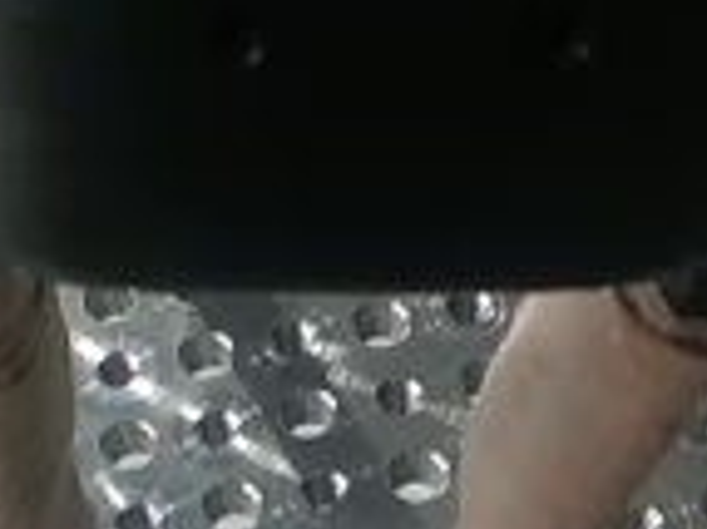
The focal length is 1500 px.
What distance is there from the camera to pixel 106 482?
22.6 centimetres

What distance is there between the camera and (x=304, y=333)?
0.241m

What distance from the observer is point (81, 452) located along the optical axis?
22.9 cm

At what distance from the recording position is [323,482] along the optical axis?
0.740ft

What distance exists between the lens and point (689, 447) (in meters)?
0.226

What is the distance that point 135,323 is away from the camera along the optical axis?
243 mm

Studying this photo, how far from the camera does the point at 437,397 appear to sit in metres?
0.233
